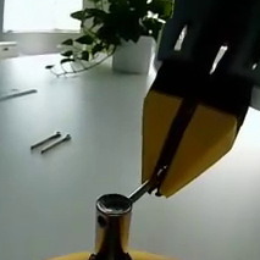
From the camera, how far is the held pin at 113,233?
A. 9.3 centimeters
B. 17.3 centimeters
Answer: A. 9.3 centimeters
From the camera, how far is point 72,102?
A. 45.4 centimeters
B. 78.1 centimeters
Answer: A. 45.4 centimeters
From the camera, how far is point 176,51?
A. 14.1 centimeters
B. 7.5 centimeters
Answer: A. 14.1 centimeters
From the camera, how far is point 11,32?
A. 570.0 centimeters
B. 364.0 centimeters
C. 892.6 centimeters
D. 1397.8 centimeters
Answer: B. 364.0 centimeters
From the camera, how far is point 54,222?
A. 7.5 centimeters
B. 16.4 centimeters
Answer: B. 16.4 centimeters
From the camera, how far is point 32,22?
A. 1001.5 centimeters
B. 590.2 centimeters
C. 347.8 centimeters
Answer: C. 347.8 centimeters
